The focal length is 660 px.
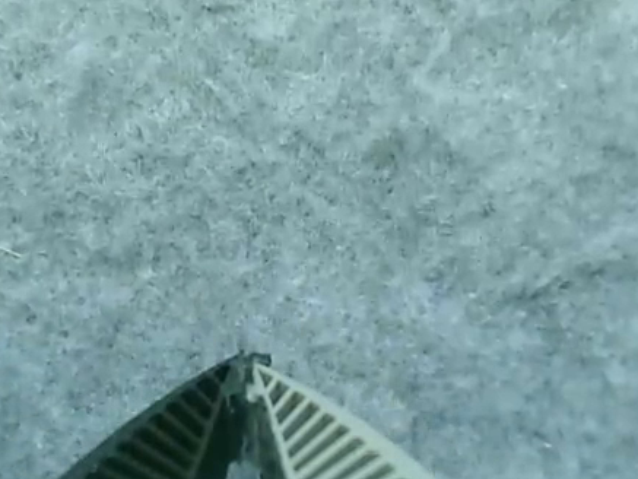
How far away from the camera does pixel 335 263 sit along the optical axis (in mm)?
137

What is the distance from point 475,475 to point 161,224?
8.2 centimetres

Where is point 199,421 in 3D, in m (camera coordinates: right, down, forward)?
(-0.020, 0.030, 0.106)

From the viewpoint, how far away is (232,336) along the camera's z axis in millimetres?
135

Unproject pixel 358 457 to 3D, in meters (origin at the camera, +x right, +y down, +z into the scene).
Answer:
(0.006, 0.032, 0.095)

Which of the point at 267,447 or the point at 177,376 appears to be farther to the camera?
the point at 177,376

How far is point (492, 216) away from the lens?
0.14 metres

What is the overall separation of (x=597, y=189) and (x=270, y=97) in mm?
70

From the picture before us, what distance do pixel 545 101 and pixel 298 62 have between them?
0.05m

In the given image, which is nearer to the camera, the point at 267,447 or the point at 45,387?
the point at 267,447

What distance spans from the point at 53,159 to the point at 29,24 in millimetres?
32

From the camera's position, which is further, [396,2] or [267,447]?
[396,2]

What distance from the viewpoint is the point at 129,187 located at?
0.459ft

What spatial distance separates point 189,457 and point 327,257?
0.05 meters

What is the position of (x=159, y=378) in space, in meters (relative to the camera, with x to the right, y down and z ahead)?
(-0.033, 0.029, 0.134)

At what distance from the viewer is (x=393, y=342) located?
0.13m

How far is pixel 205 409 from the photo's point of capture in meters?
0.11

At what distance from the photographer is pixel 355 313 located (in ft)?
0.44

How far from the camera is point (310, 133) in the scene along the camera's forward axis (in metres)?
0.14

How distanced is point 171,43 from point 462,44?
62mm

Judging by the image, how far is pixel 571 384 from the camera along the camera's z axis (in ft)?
0.43
